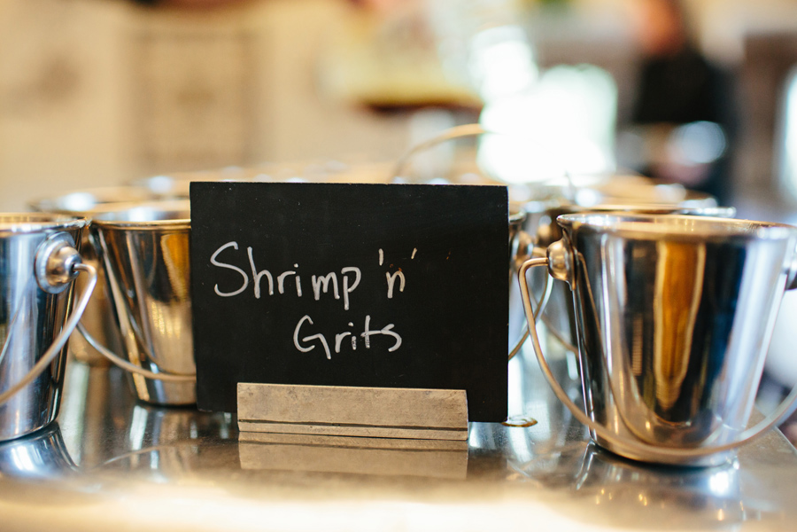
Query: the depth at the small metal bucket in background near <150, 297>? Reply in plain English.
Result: Roughly 349 millimetres from the viewpoint.
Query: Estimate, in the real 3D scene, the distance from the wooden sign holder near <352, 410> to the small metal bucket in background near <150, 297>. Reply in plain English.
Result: Looks like 87 millimetres.
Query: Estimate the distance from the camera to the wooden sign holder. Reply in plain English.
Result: It's 334 millimetres away.
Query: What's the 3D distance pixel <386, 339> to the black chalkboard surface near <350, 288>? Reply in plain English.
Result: 22 millimetres or so.
